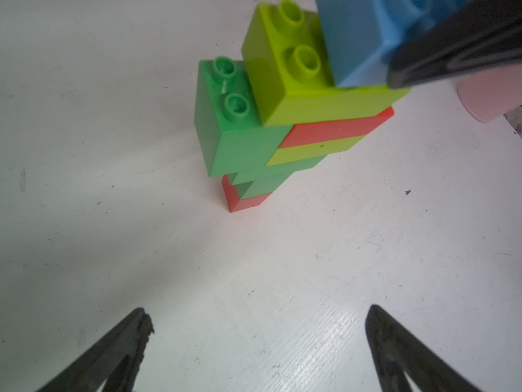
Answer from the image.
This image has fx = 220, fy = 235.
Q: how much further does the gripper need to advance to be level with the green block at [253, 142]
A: It's 0.028 m.
